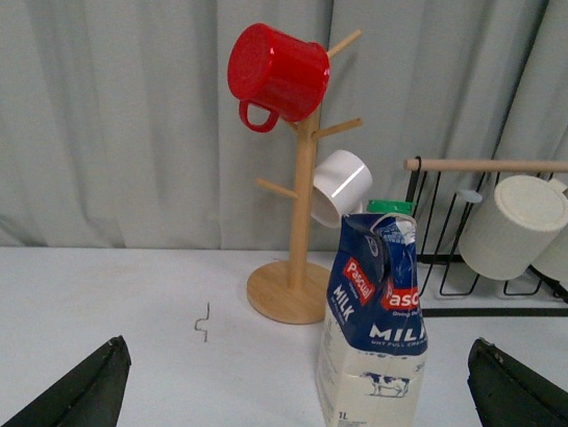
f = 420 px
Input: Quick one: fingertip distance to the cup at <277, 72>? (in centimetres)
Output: 29.5 cm
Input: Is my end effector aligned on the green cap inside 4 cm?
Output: no
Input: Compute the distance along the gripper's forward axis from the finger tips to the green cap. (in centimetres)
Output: 20.1 cm
